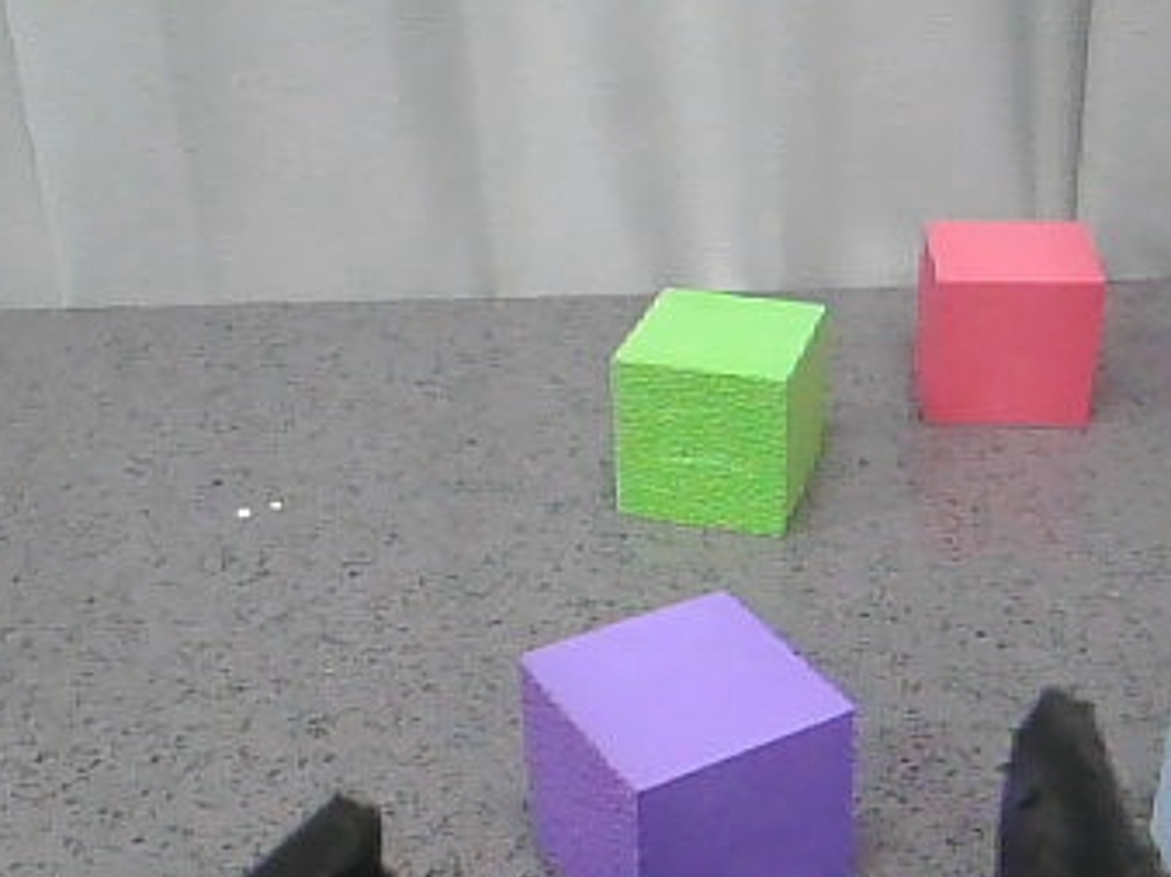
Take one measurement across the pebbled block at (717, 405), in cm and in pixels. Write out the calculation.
Actual span: about 8.0 cm
Edge pixels: (705, 523), (729, 296)
Span in the image = sqrt((729 - 705)^2 + (523 - 296)^2) = 228 px
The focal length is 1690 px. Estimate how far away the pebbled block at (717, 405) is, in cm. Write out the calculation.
Depth = focal length * actual span / span in the image = 1690 * 8.0 / 228 = 59.3 cm
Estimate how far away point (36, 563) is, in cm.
56.0
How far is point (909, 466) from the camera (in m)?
0.619
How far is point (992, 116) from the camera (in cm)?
72.8
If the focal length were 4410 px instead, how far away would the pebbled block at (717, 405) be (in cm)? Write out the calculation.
Depth = focal length * actual span / span in the image = 4410 * 8.0 / 228 = 154.7 cm
